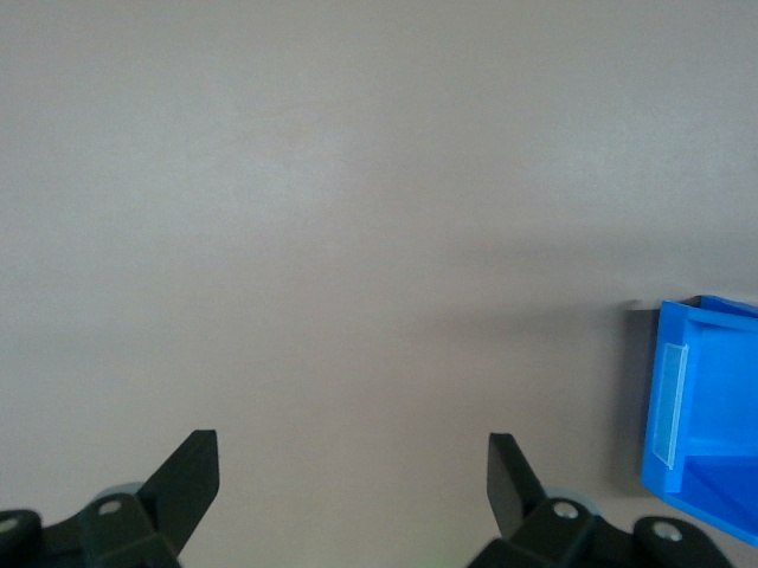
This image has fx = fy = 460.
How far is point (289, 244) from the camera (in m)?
0.588
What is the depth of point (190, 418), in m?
0.633
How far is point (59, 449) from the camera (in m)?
0.645
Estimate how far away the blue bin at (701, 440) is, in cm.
54.6
